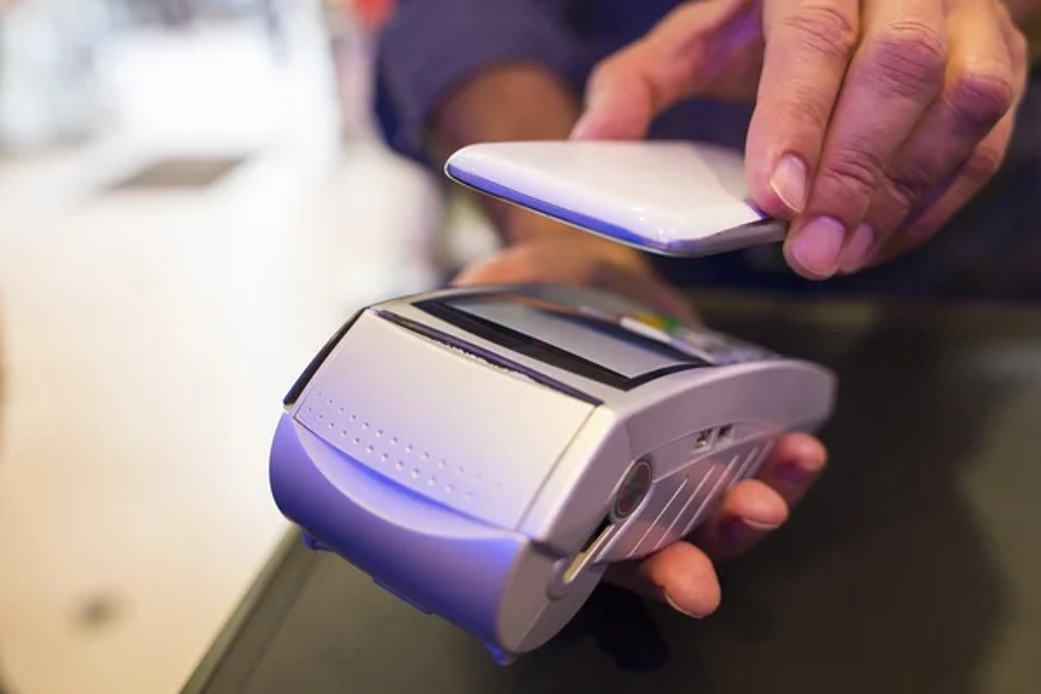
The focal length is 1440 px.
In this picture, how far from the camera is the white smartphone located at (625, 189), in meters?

0.357 meters

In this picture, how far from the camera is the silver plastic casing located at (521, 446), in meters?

0.327 meters

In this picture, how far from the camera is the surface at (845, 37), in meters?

0.379 meters

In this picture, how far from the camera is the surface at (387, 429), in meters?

0.341 meters

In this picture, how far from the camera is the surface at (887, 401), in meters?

0.485 meters

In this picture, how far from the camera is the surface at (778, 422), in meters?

0.405 meters

